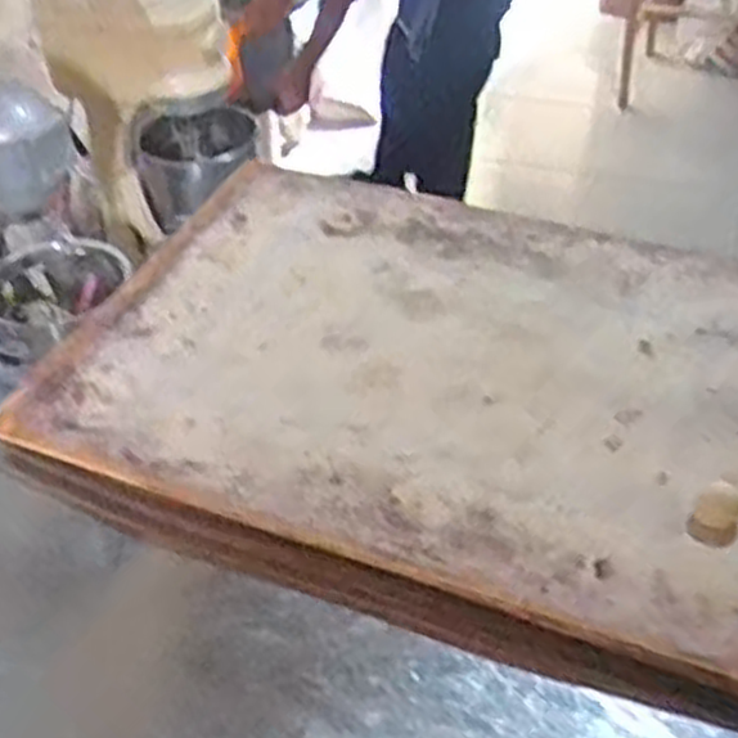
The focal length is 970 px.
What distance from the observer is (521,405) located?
0.749 meters

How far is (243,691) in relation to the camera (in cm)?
60.5

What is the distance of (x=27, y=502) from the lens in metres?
0.731

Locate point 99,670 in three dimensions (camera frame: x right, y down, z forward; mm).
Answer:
(-177, 198, 620)

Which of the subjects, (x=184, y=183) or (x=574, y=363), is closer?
(x=574, y=363)

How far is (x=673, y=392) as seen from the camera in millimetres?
755

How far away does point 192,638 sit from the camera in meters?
0.639

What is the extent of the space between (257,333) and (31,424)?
0.196m

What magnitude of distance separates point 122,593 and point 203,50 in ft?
4.688

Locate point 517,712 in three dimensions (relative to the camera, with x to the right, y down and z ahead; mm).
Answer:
(92, 213, 587)

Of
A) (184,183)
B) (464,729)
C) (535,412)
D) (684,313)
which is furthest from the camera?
(184,183)

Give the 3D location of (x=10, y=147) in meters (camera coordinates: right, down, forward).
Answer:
(-0.579, -0.355, 1.609)

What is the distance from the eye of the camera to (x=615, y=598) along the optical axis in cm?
61.7

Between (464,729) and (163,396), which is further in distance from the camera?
(163,396)

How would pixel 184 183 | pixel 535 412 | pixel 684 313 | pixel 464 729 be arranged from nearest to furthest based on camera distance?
1. pixel 464 729
2. pixel 535 412
3. pixel 684 313
4. pixel 184 183

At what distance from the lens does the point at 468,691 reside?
0.600m

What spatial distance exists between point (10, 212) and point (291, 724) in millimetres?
1311

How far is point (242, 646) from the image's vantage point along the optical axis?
0.632m

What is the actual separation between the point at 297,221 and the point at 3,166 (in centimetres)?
87.9

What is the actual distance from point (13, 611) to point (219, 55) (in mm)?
1459

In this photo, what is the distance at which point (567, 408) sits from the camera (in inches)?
29.22

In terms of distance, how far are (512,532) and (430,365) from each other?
182mm
